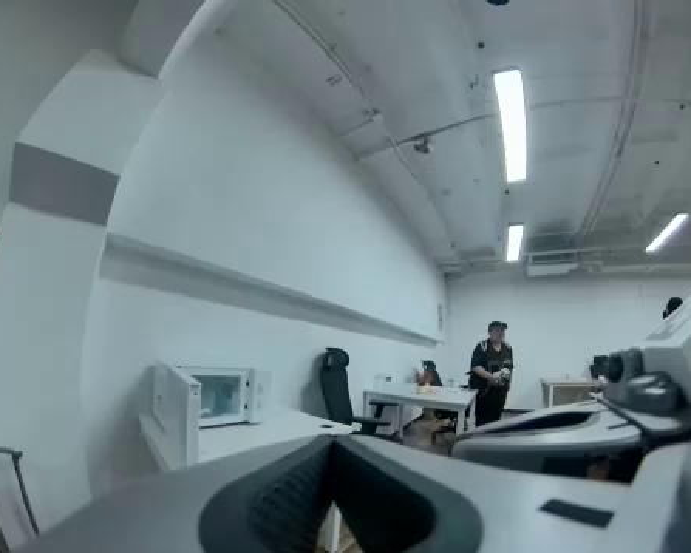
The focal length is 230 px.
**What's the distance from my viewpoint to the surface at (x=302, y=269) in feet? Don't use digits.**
five feet

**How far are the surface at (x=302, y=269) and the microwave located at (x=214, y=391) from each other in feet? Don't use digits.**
three feet

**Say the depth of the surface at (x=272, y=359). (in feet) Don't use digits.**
four feet

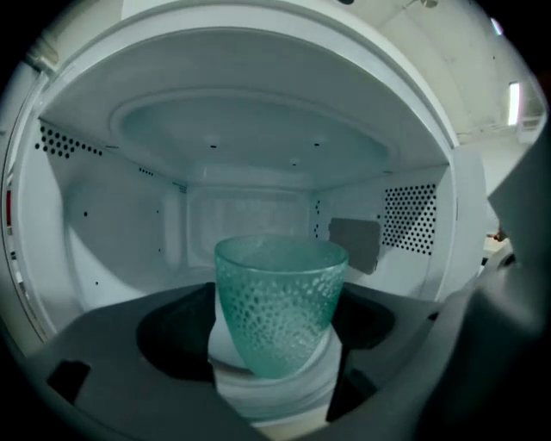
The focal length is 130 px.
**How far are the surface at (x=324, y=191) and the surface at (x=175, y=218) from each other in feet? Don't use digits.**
one foot

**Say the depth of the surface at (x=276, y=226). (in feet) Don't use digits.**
one foot

